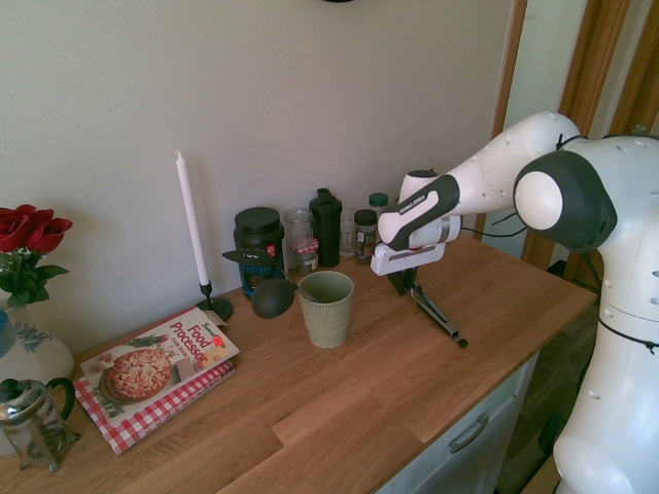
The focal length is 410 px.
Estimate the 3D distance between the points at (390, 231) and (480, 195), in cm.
21.5
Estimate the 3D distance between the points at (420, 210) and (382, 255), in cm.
25.4
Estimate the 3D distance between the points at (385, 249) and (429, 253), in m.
0.14
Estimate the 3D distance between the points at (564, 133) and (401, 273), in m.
0.56
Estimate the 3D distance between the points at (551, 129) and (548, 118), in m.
0.02
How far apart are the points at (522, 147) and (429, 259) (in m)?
0.52
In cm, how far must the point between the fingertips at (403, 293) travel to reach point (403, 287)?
3.6
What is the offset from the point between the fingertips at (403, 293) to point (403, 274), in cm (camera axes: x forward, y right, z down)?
-5.7, -1.0, -5.6
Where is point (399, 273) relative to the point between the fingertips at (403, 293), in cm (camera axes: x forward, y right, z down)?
-5.4, -2.0, -5.9
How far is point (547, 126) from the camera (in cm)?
52.8
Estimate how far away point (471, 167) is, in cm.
64.6
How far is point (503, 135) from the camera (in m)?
0.59
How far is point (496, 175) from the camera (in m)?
0.59
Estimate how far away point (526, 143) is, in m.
0.54
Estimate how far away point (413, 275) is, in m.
1.05
